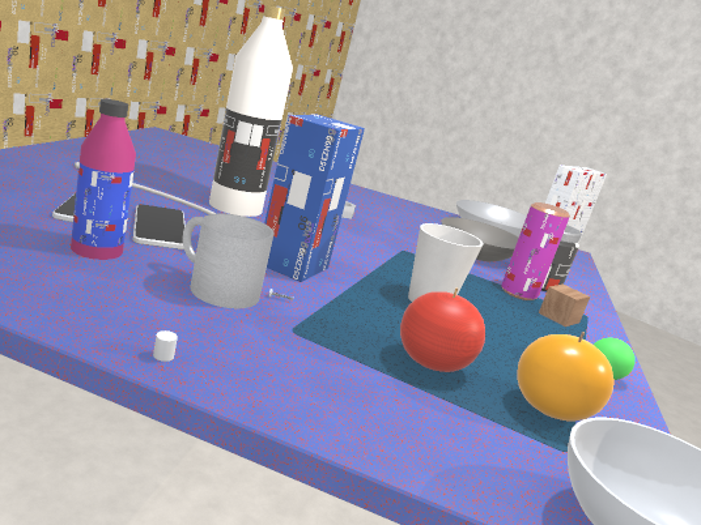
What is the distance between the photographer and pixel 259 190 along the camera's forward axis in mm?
977

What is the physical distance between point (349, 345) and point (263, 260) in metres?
0.128

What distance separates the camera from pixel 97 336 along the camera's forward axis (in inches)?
21.28

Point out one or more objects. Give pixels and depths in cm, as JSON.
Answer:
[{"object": "cup", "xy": [442, 259], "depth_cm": 77.4}, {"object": "bowl", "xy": [672, 500], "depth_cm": 52.4}, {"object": "block", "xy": [564, 304], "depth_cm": 87.4}, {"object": "cap", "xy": [165, 345], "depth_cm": 52.7}]

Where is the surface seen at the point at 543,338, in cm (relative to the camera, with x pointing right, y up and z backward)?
(18.1, -7.3, -62.6)

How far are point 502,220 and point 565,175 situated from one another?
247 millimetres

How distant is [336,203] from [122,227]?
10.43 inches

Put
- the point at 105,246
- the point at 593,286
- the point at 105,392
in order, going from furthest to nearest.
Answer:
the point at 593,286 > the point at 105,246 > the point at 105,392

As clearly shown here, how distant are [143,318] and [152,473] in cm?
111.7

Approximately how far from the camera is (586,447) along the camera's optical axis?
0.525 metres

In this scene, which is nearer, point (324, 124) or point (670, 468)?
point (670, 468)

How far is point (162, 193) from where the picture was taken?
0.965 meters

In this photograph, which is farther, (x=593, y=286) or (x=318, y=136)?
(x=593, y=286)

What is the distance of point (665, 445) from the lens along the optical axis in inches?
21.13

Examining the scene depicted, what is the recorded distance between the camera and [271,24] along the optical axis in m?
0.906

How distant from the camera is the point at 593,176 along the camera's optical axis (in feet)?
3.615

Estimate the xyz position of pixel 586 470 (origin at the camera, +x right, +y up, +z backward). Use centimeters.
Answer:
(15.9, -14.3, -45.3)

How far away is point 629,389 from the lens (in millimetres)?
739
